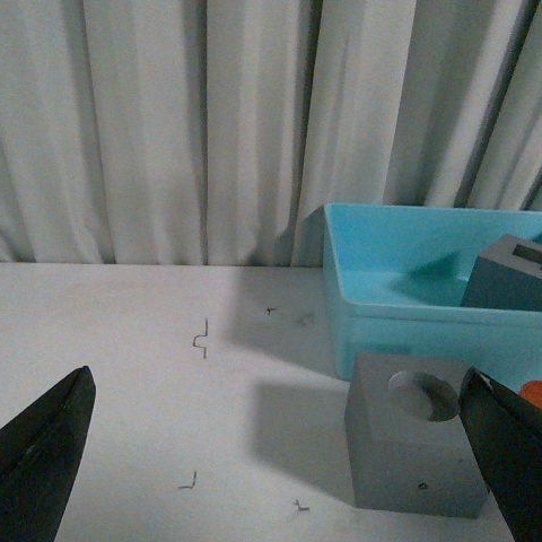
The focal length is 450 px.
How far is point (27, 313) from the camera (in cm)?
57.0
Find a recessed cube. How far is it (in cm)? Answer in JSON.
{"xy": [413, 463], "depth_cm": 31.2}
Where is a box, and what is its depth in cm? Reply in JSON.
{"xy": [399, 262], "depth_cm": 63.1}
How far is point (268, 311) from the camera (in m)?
0.572
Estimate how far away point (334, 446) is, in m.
0.399
